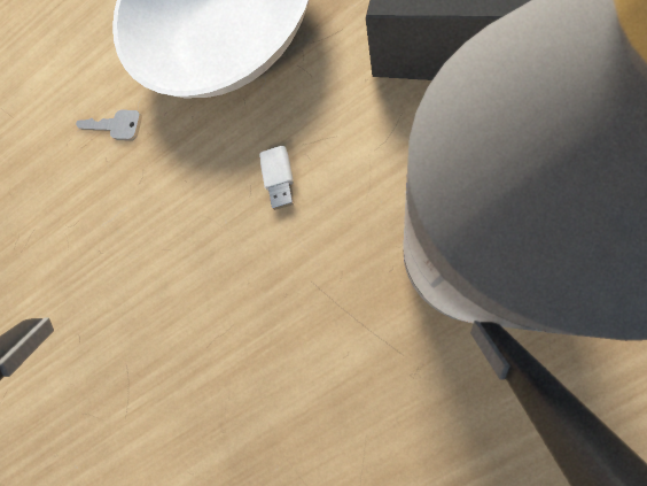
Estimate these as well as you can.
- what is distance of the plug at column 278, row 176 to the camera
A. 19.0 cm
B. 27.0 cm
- A.
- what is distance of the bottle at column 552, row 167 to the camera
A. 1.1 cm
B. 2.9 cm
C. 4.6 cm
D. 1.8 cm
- C.
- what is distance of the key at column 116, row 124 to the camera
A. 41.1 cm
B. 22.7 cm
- B.
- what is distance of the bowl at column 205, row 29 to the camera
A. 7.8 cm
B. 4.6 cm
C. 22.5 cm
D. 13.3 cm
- C.
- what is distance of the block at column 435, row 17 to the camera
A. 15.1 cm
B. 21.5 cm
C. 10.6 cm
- A.
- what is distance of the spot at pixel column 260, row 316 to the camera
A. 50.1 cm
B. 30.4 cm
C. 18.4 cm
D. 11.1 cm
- C.
